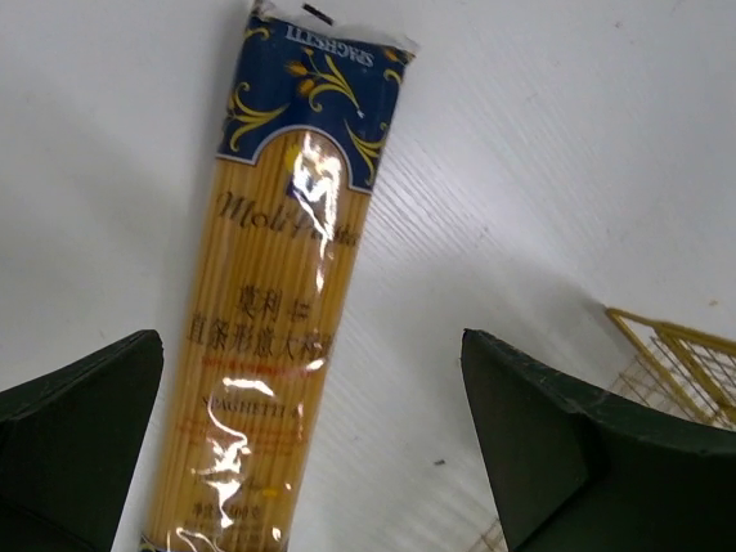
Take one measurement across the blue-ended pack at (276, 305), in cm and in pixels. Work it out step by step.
True span ≈ 7.0 cm
Opposite edges: (193, 284), (339, 322)
Apparent span = sqrt((339 - 193)^2 + (322 - 284)^2) = 151 px
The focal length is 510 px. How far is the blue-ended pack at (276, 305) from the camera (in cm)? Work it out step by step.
Distance = focal length * true span / apparent span = 510 * 7.0 / 151 = 23.6 cm
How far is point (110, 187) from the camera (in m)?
0.226
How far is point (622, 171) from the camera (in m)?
0.289
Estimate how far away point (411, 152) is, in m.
0.256
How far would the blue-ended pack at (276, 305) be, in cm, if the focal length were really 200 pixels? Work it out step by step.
Distance = focal length * true span / apparent span = 200 * 7.0 / 151 = 9.3 cm
